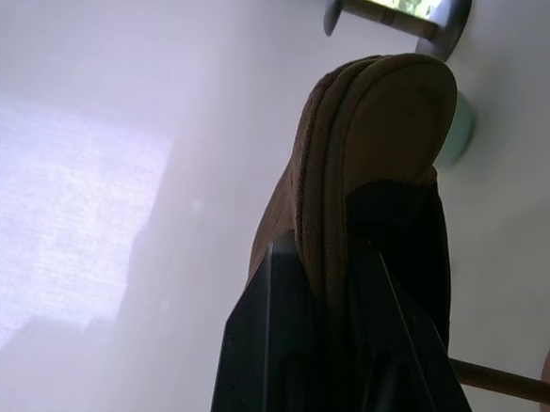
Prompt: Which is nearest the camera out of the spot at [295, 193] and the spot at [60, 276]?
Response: The spot at [295, 193] is closer to the camera.

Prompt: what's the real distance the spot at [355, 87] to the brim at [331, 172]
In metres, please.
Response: About 0.022 m.

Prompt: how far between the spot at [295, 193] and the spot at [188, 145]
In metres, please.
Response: Estimated: 0.631 m.

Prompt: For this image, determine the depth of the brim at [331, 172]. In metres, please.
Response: The brim at [331, 172] sits about 0.074 m away.

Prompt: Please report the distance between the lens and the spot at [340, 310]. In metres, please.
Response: Roughly 0.067 m from the viewpoint.

